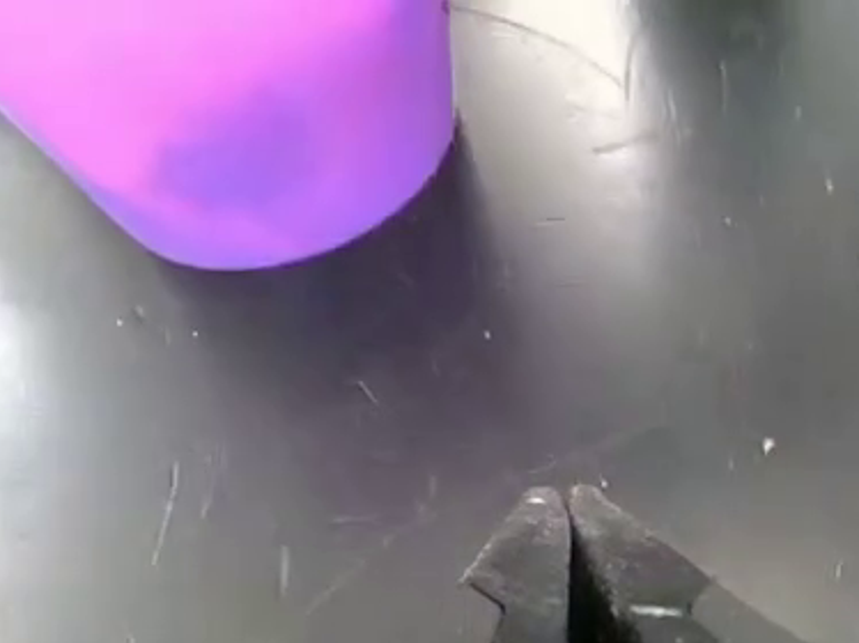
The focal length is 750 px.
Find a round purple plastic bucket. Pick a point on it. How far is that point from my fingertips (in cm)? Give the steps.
Where the fingertips would meet: pixel (561, 535), depth ≈ 10.9 cm
Round purple plastic bucket: pixel (244, 118), depth ≈ 16.1 cm
Ahead = object depth - fingertip depth = 16.1 - 10.9 = 5.2 cm
Right of the fingertips ≈ -6.4 cm
Down from the fingertips ≈ -8.1 cm
Total distance = √(ahead² + right² + down²) = √(5.2² + (-6.4)² + (-8.1)²) = 11.6 cm
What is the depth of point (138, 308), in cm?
20.8
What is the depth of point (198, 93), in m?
0.152
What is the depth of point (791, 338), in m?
0.173
